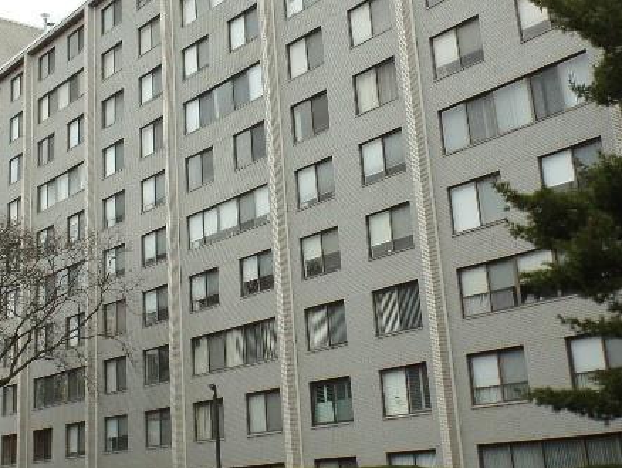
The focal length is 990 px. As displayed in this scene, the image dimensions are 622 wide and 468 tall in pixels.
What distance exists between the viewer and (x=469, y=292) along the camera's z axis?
30.7 meters

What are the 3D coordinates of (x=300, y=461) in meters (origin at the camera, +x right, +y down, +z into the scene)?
(-0.43, 7.74, 34.79)

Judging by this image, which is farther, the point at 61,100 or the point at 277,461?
the point at 61,100

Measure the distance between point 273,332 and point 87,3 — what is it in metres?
22.8

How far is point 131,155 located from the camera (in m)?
46.6

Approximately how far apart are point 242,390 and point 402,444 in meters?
8.29

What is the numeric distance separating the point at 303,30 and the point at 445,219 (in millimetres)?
10690

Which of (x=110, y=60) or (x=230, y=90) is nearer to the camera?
(x=230, y=90)

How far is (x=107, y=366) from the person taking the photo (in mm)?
45668

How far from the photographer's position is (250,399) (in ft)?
124

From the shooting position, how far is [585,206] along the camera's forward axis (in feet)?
60.6

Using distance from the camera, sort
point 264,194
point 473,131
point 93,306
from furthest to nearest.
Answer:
point 93,306 > point 264,194 > point 473,131

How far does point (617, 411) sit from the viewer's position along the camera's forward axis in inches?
730

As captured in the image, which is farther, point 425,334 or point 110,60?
point 110,60

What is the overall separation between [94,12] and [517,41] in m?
27.7

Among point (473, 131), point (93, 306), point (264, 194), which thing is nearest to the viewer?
point (473, 131)

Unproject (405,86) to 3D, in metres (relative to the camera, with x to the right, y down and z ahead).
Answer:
(3.11, -4.93, 33.15)

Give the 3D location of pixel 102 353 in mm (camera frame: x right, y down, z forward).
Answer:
(-9670, 5511, 45855)

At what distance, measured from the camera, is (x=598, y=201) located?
18.5 m

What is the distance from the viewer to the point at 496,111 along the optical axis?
30.7 metres

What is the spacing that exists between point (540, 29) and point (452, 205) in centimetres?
597

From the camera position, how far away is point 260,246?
126 ft

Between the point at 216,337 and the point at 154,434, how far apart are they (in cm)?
575
